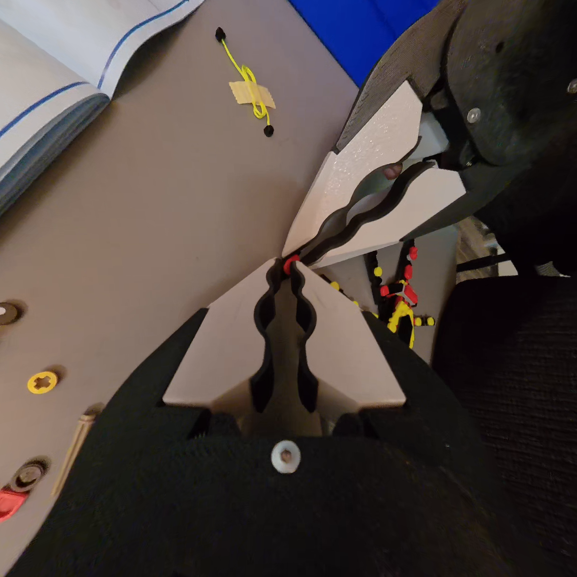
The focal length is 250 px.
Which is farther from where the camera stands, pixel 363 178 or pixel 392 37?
pixel 392 37

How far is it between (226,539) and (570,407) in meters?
0.25

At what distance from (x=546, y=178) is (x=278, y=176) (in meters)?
0.24

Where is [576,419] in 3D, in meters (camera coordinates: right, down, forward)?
(0.193, 0.088, 0.165)

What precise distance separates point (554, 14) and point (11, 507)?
0.27m

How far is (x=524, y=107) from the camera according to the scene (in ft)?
0.36

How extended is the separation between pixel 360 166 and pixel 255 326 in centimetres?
9.6

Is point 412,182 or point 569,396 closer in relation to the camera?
point 412,182

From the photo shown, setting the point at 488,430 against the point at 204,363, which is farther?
the point at 488,430

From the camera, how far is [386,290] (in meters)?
0.20

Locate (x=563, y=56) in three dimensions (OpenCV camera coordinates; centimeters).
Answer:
(11.5, -9.7, 10.2)

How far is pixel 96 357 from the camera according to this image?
0.10m

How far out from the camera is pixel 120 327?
0.11 m

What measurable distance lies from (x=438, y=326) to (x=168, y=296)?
27.4 centimetres

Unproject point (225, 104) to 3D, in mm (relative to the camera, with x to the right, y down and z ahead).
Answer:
(-42, -122, 164)

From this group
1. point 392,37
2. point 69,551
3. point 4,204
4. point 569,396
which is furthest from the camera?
point 392,37

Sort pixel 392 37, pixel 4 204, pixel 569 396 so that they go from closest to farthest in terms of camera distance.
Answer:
pixel 4 204
pixel 569 396
pixel 392 37

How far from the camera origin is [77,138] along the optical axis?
0.11 meters

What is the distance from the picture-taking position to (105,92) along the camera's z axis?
120mm

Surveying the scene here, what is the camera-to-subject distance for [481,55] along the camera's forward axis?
4.00 inches

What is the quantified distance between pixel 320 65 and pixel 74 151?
0.766 ft

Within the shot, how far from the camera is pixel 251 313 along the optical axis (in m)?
0.09

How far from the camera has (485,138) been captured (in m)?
0.12
